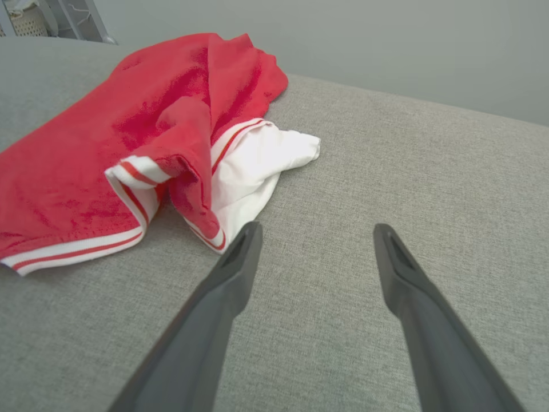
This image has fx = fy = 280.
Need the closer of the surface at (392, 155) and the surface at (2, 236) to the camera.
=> The surface at (2, 236).
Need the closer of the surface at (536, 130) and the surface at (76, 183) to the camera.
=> The surface at (76, 183).
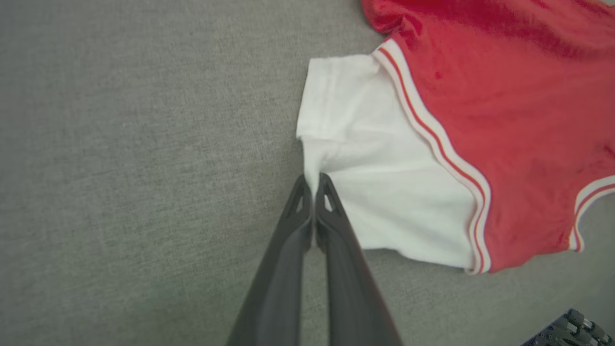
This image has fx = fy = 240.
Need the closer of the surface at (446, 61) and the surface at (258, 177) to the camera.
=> The surface at (258, 177).
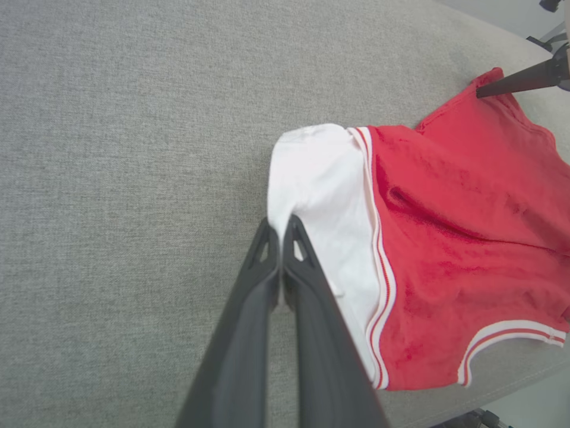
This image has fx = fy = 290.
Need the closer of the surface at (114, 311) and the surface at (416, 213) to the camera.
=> The surface at (114, 311).
